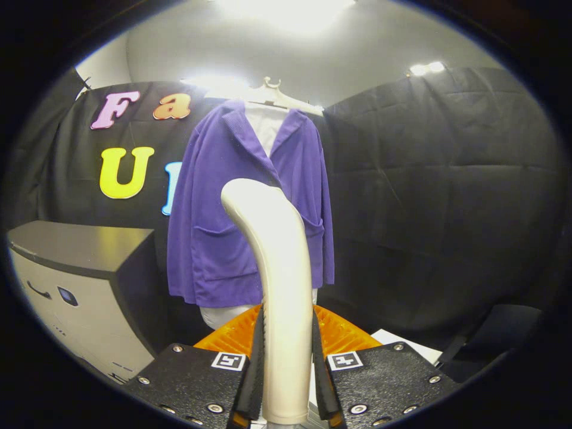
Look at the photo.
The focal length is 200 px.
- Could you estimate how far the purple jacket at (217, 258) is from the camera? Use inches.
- 16.2 in
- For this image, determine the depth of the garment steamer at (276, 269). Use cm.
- 11.8 cm
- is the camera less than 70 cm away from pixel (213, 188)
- yes
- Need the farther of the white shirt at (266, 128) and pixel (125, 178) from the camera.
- pixel (125, 178)
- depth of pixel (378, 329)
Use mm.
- 698 mm
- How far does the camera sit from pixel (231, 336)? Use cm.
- 8.5 cm
